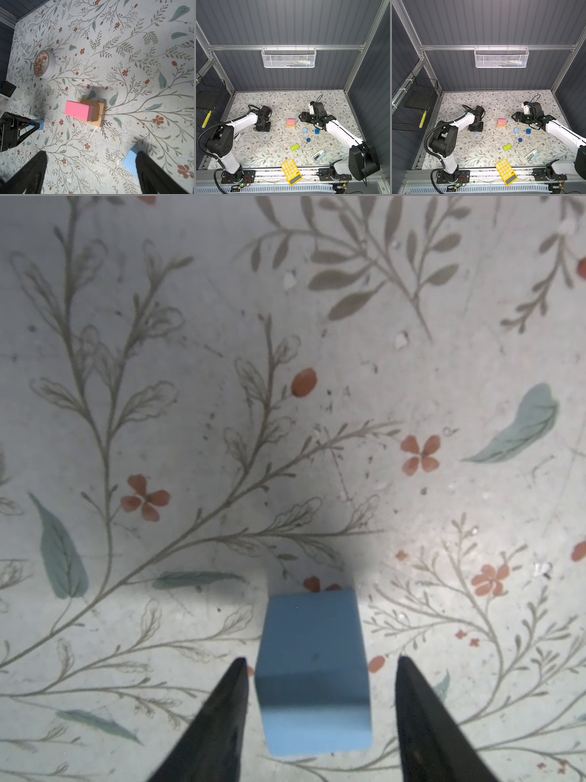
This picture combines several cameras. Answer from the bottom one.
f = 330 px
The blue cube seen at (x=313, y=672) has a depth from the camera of 0.085 m.
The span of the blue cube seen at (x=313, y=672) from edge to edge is 0.029 m.
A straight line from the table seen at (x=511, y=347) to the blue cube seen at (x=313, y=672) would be 0.095 m long.
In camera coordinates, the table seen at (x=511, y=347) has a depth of 0.087 m.
